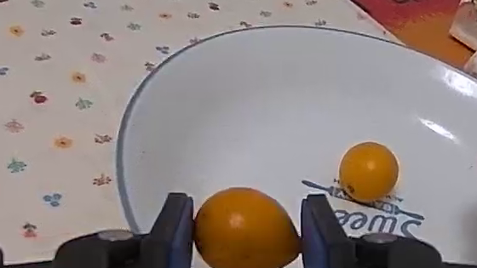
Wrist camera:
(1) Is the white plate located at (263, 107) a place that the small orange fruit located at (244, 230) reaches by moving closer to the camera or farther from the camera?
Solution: farther
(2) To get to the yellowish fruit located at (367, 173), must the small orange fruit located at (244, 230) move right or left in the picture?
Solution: right
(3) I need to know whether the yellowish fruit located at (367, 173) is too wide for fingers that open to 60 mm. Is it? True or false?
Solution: False.
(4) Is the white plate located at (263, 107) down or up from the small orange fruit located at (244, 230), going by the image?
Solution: up
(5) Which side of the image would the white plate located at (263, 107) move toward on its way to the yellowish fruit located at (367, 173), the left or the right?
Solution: right
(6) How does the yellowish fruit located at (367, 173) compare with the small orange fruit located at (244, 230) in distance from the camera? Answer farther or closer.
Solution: farther
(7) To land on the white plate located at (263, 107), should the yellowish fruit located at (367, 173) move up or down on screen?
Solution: up
